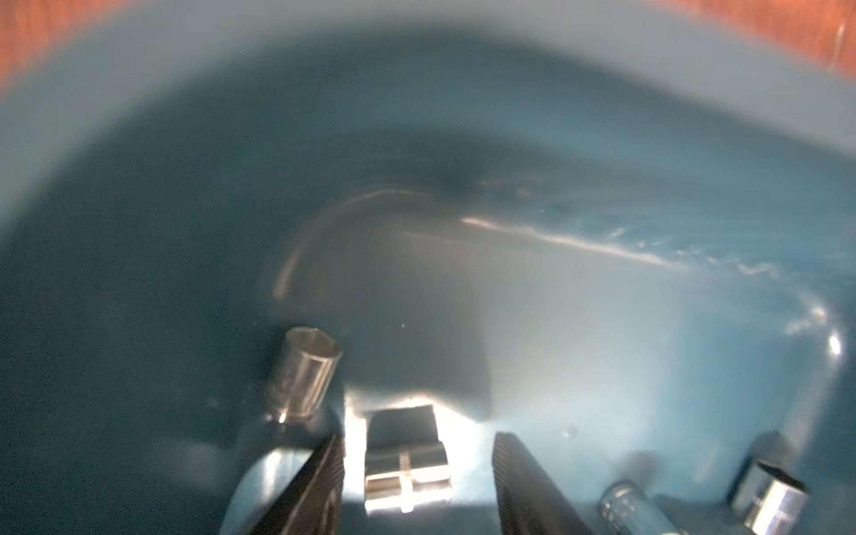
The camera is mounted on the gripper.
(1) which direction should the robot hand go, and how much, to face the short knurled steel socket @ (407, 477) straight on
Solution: left: 0.5 cm, down: 1.1 cm
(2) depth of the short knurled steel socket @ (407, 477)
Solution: 9.6 cm
